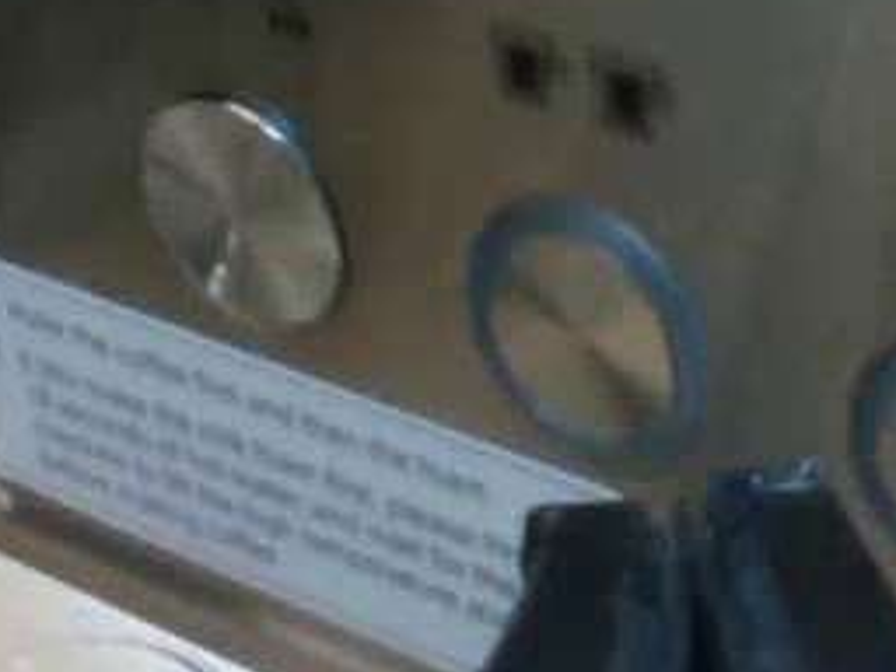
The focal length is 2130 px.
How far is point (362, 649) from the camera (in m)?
0.173
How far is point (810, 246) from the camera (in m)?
0.133
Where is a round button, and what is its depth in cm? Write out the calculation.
Location: (236, 197)
Opposite edges: (176, 103), (311, 320)
Span in the image = √((311 − 176)² + (320 − 103)²) = 256 px
True span ≈ 1.9 cm
Distance = focal length × true span / span in the image = 2130 × 1.9 / 256 = 15.8 cm
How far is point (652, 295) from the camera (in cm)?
14.1
